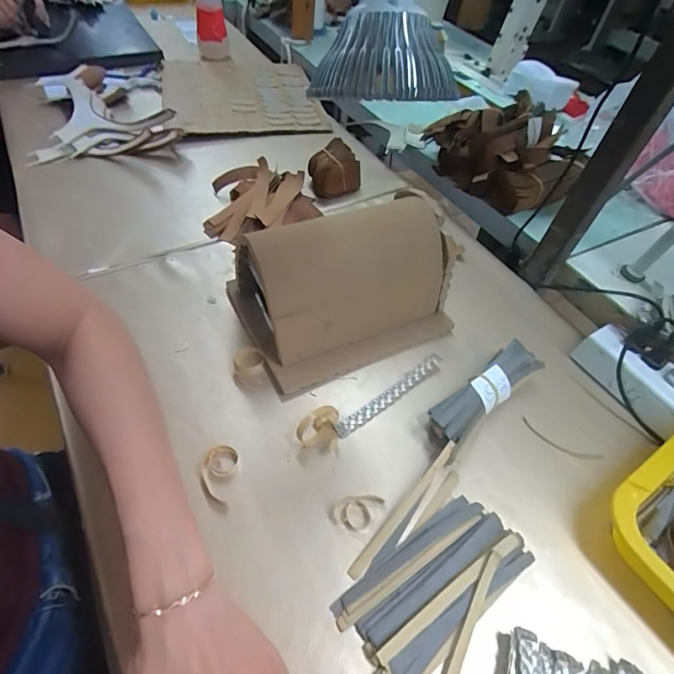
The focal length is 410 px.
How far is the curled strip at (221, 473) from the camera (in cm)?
34.5
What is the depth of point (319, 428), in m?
0.36
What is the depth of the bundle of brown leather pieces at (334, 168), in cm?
61.1
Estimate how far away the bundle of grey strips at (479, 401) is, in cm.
39.9
